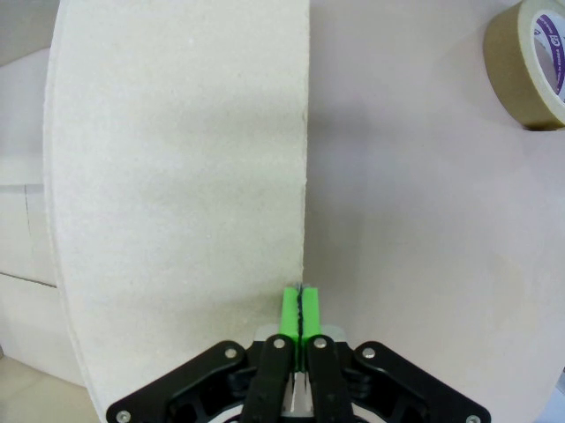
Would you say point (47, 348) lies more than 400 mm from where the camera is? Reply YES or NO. NO
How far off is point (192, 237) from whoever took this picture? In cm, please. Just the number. 12.9
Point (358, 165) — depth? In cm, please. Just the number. 21.3
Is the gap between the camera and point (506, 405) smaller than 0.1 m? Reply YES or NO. NO
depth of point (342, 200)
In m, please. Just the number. 0.219
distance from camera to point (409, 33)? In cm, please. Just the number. 19.2
